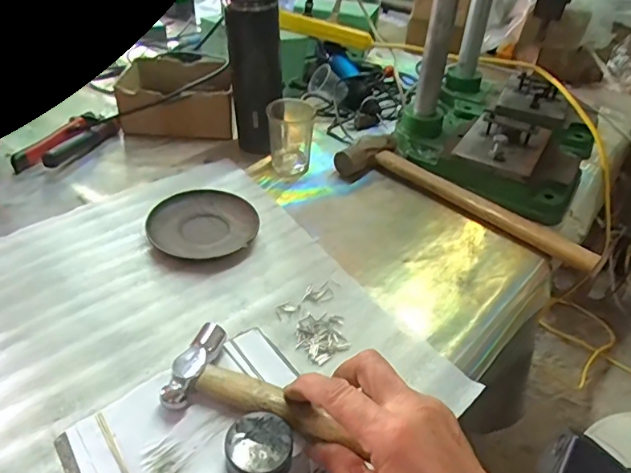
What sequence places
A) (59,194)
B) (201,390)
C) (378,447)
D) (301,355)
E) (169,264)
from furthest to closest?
(59,194)
(169,264)
(301,355)
(201,390)
(378,447)

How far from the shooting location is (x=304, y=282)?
0.50m

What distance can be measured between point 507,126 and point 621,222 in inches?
26.05

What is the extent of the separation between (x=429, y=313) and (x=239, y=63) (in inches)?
14.90

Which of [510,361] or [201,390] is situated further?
[510,361]

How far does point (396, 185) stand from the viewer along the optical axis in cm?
65.5

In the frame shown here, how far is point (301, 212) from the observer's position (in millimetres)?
587

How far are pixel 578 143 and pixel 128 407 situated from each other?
27.97 inches

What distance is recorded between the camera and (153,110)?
69.3 centimetres

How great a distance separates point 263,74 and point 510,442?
2.633 ft

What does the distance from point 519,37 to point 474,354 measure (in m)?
0.75

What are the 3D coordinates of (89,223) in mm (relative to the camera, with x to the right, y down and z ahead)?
(-244, -14, 552)

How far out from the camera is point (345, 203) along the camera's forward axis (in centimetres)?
61.5

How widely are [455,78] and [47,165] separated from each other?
2.078 feet

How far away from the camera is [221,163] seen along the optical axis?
26.45 inches

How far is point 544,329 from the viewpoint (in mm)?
1230

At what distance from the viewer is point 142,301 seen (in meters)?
0.46

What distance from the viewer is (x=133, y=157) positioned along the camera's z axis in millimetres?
676

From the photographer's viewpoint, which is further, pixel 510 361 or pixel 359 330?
pixel 510 361

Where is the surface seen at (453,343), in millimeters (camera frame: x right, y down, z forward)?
(122, 95, 455)

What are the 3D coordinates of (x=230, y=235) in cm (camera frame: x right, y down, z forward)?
(-8.9, -0.1, 53.6)

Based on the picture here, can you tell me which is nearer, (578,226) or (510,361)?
(510,361)

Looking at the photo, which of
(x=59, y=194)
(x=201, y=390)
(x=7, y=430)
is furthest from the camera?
(x=59, y=194)
